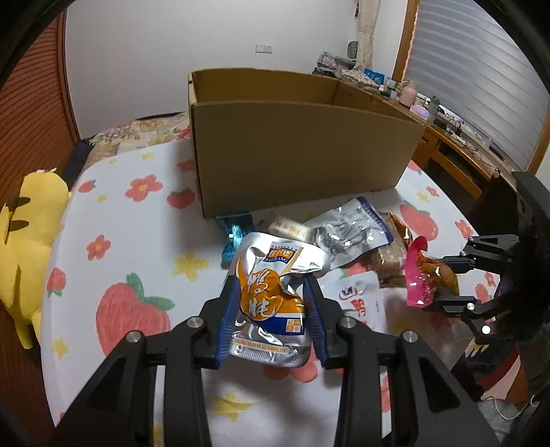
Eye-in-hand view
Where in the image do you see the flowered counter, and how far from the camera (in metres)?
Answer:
(x=137, y=220), 0.203 meters
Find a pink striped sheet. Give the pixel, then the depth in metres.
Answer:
no pink striped sheet in view
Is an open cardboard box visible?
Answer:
yep
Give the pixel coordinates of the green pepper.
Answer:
not in this picture
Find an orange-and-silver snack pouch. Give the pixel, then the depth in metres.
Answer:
(x=275, y=295), 0.110 meters
